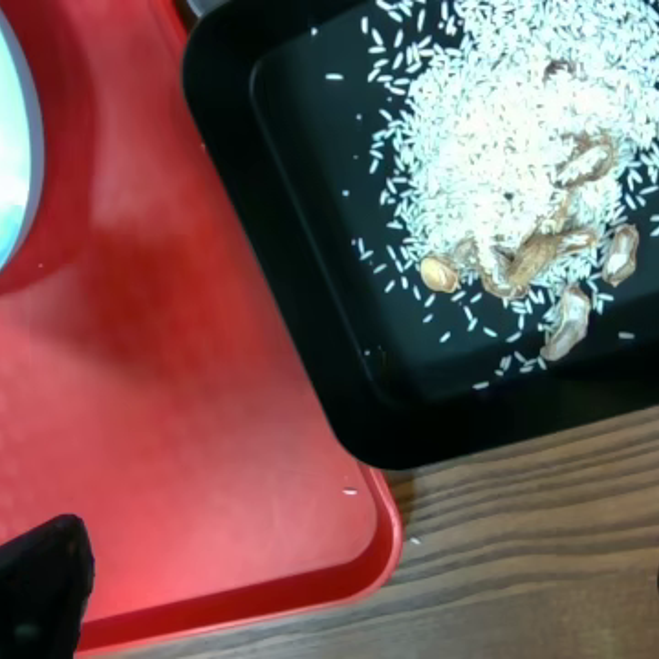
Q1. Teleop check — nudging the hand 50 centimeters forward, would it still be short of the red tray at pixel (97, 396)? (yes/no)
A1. no

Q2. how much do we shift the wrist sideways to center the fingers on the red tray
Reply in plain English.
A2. My estimate is 14.6 centimeters left.

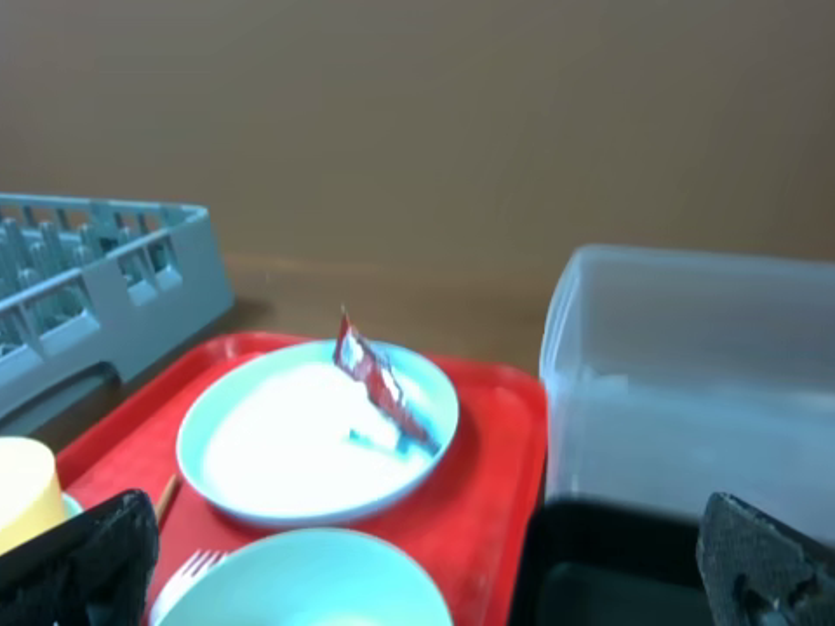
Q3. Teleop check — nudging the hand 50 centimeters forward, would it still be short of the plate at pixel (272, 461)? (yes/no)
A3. no

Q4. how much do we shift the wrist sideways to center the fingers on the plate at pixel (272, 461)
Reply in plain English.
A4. My estimate is 10.2 centimeters left.

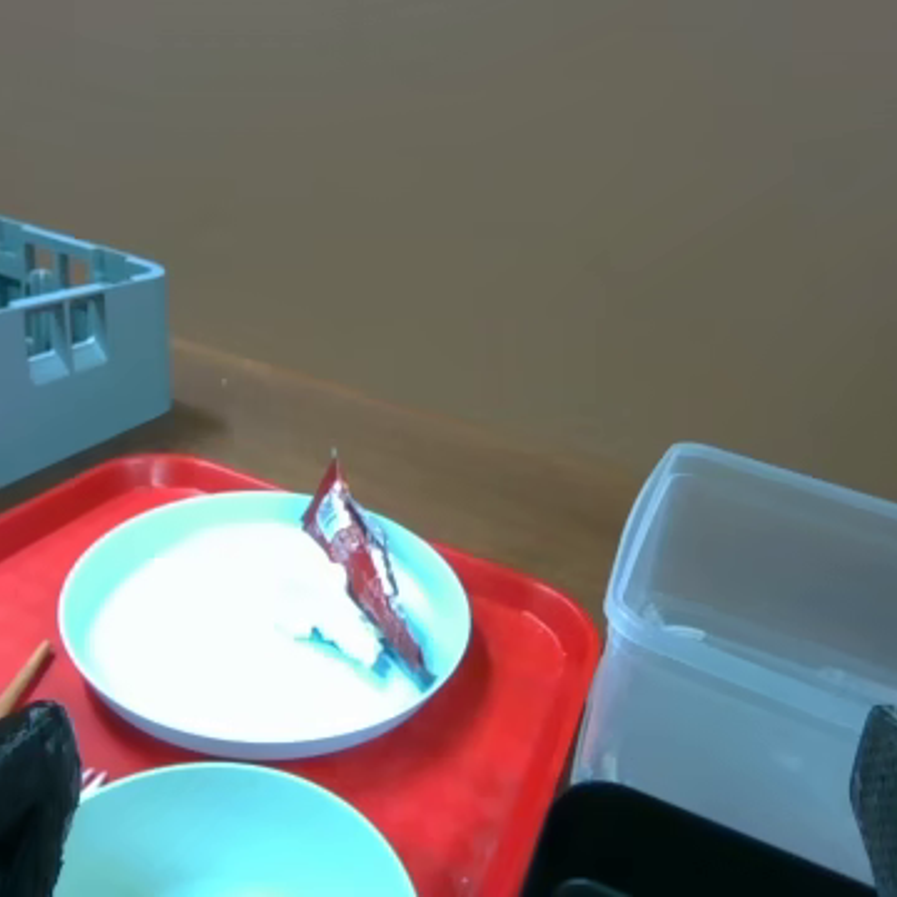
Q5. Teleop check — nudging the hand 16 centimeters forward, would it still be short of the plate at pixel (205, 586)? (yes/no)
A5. yes

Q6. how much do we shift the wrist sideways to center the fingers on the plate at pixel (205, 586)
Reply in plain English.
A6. My estimate is 13.1 centimeters left.

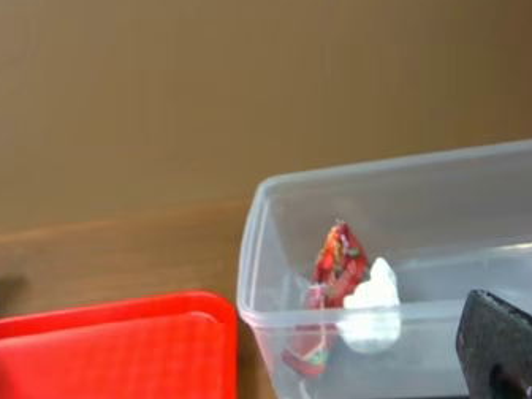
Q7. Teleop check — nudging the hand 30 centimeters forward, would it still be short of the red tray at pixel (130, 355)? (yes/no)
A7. no

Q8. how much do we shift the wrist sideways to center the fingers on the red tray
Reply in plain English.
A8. My estimate is 7.1 centimeters left.

